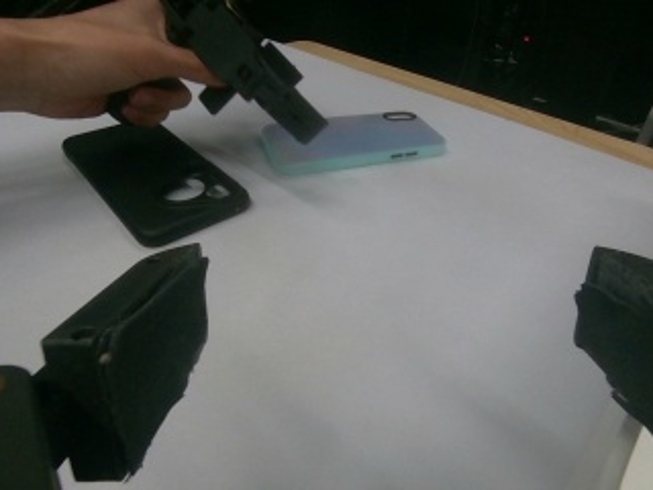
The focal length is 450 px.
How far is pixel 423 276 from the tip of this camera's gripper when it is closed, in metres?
0.151

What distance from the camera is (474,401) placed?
0.194 meters

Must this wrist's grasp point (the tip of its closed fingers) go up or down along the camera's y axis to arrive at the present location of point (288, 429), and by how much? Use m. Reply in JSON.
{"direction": "down", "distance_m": 0.070}

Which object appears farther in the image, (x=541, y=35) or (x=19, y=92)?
(x=541, y=35)

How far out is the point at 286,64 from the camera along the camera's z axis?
0.369 metres

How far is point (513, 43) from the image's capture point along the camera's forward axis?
1851 millimetres

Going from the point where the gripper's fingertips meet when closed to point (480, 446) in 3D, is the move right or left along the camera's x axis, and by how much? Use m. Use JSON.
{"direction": "right", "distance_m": 0.049}

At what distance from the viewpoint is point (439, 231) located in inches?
11.36

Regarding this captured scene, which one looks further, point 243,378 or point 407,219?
point 407,219

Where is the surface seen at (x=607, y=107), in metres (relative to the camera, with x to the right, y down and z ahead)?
(0.990, -0.486, 1.510)

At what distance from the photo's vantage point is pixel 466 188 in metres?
0.330

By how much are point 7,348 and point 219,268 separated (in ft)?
0.347

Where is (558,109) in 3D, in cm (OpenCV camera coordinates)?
(96.6, -56.6, 179.9)

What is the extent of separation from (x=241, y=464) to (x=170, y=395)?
0.112m

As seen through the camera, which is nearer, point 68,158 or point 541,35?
point 68,158

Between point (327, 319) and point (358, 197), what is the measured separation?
0.118 meters

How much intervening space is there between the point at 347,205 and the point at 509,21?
190.1 cm

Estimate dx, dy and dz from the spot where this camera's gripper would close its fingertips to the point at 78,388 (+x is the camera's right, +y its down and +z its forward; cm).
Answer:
(-4.8, 1.3, -5.0)

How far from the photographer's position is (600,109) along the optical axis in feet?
4.987

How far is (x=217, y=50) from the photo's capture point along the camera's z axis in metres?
0.264

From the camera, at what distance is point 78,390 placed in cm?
6.2

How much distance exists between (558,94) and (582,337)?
2.046 meters

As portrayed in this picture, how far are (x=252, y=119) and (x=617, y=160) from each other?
32.9 centimetres

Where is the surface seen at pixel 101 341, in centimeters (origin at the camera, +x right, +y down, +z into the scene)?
(-3.0, 1.3, 6.1)

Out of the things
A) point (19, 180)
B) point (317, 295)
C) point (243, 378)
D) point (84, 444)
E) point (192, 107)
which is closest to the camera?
point (84, 444)

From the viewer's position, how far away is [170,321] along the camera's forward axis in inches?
3.03

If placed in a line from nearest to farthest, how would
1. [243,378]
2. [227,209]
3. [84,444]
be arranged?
[84,444] < [243,378] < [227,209]
